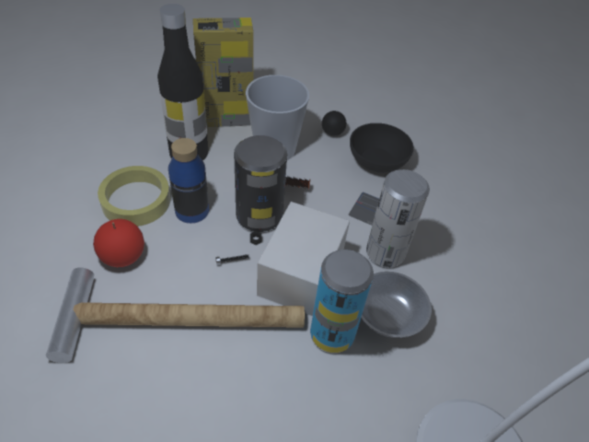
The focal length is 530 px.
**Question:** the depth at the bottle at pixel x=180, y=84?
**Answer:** 69.2 cm

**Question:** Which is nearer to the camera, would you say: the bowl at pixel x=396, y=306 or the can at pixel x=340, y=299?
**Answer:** The can

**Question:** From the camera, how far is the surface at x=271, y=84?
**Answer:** 79.0 cm

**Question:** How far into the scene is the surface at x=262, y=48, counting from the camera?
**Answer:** 102.3 cm

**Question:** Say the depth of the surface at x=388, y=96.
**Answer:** 94.6 cm

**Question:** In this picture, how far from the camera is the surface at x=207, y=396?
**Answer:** 56.9 cm

